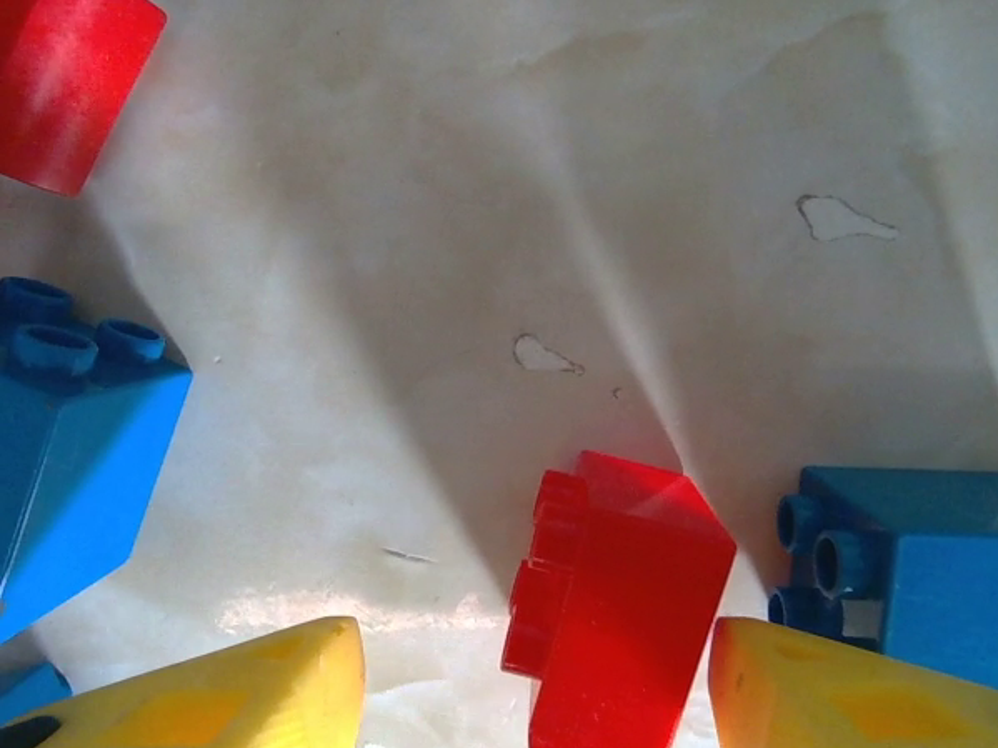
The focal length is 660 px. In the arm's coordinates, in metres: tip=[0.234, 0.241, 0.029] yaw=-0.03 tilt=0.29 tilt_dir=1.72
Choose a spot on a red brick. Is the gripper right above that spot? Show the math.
Red brick: pixel (617, 663)
Spot straight below the gripper: (537, 651)
Offset right in the picture ~ 0.011 m
Offset up in the picture ~ 0.003 m
Picture right, in the arm's axes = (cos(yaw), sin(yaw)) = (cos(-0.03), sin(-0.03)) = (1.000, -0.030)
Picture up, in the arm's axes = (-sin(yaw), cos(yaw)) = (0.030, 1.000)
Move = offset right * picture right + offset up * picture up = 0.011 * (1.000, -0.030) + 0.003 * (0.030, 1.000) = (0.011, 0.003) m
New position = tip + move = (0.234, 0.241) + (0.011, 0.003) = (0.245, 0.244) m
Length of the move = sqrt(0.011**2 + 0.003**2) = 0.011 m
Lined up (within 0.02 m)? 0.011 < 0.02, so yes
